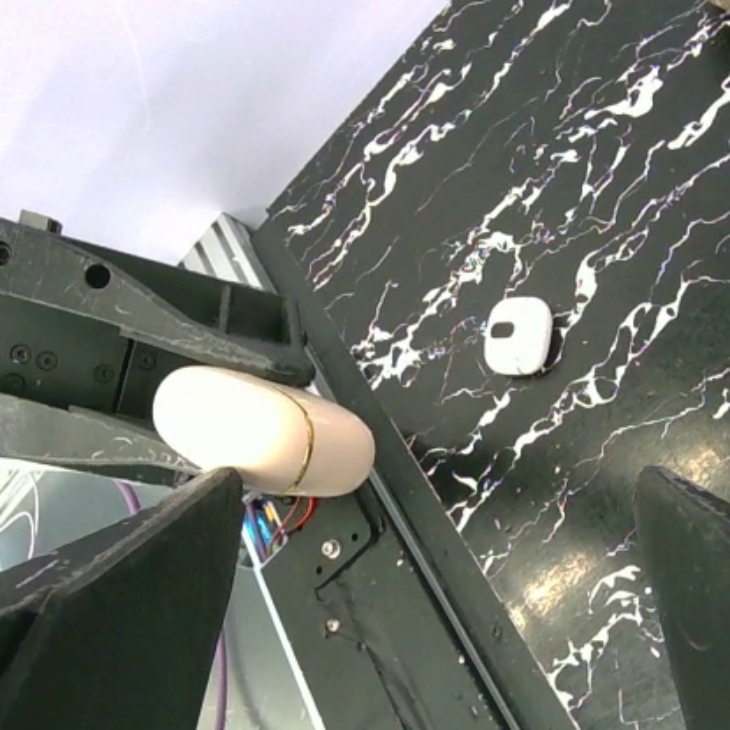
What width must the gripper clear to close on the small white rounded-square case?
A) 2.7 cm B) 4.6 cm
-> B
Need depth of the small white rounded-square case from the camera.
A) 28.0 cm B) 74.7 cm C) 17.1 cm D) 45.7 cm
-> D
